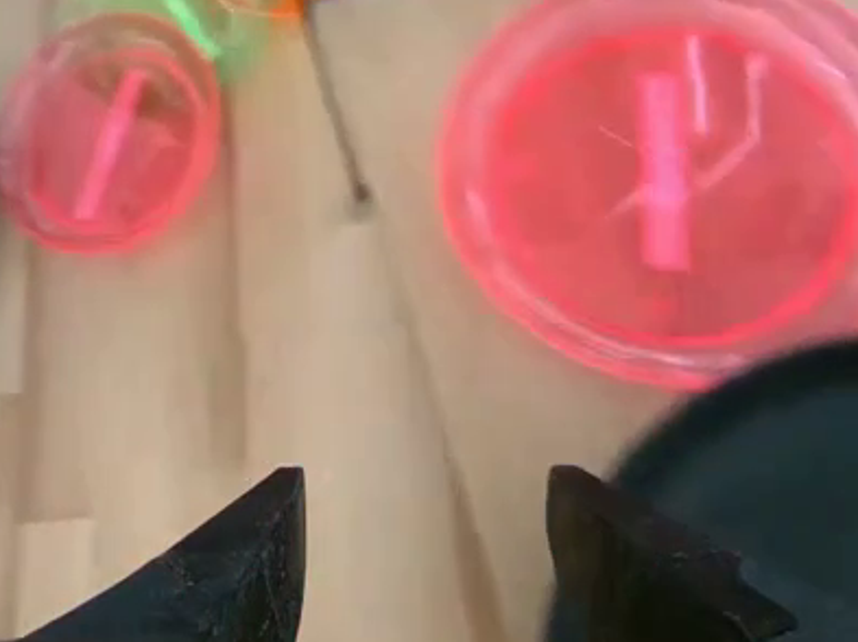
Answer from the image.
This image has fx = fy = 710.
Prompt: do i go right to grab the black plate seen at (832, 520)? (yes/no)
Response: Yes

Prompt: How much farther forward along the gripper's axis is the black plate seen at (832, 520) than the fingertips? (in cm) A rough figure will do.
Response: About 7 centimeters

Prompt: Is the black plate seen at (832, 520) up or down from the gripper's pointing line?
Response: Down

